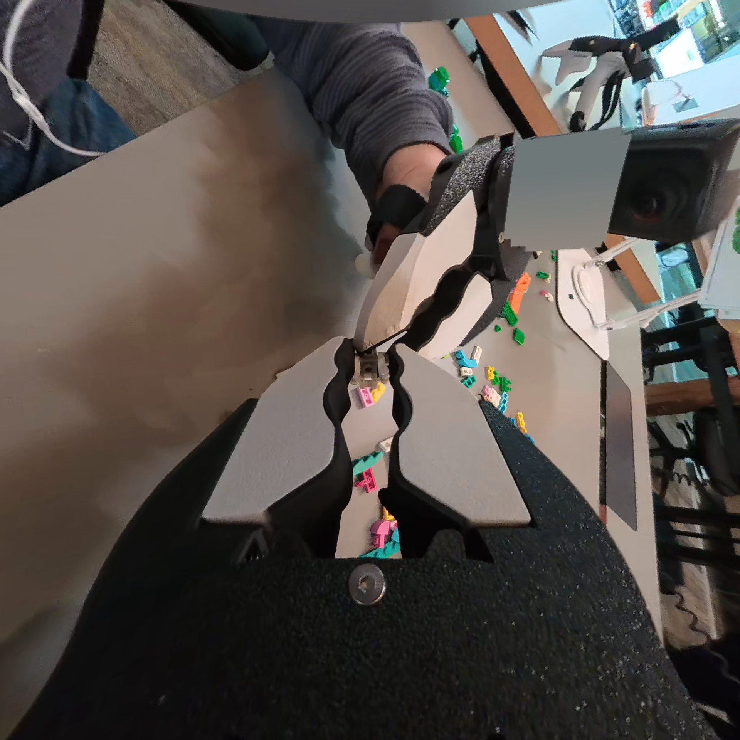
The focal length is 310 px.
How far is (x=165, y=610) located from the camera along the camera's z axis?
49mm

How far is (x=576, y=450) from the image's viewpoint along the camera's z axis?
402 millimetres

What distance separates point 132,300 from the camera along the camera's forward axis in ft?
0.542

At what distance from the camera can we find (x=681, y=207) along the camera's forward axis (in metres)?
0.132

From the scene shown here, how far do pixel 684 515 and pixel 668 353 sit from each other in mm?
1037

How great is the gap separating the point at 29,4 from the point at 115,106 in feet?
3.790

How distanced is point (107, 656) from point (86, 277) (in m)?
0.177

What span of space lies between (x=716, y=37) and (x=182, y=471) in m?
6.908

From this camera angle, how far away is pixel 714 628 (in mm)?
2427

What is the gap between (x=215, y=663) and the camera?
4.1 centimetres

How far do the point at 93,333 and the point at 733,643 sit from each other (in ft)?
6.315

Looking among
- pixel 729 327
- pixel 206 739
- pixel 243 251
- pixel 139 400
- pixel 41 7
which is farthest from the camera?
pixel 729 327

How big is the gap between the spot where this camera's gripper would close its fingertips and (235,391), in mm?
93

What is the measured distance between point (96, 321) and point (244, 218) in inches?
4.39

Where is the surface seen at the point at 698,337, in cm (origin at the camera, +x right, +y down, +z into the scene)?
(194.1, -19.0, 183.2)

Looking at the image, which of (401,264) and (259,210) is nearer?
(401,264)

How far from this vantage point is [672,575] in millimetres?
1525

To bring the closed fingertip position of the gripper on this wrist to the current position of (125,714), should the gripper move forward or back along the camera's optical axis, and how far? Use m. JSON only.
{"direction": "back", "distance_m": 0.106}

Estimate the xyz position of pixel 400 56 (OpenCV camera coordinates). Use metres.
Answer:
(0.021, -0.220, 0.218)

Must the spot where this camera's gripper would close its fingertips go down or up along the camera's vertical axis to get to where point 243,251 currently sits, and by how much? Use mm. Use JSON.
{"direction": "up", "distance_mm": 69}

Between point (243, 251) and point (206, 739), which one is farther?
point (243, 251)

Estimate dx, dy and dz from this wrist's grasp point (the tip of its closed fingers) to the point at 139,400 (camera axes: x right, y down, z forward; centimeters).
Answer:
(-11.7, 2.5, 1.4)

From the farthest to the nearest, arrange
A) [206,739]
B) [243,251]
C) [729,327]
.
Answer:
[729,327]
[243,251]
[206,739]

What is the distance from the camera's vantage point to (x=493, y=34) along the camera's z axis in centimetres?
48.3

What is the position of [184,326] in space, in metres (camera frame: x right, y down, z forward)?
(-0.105, -0.025, 0.176)

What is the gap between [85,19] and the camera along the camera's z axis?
0.318 m

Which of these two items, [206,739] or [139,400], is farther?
[139,400]
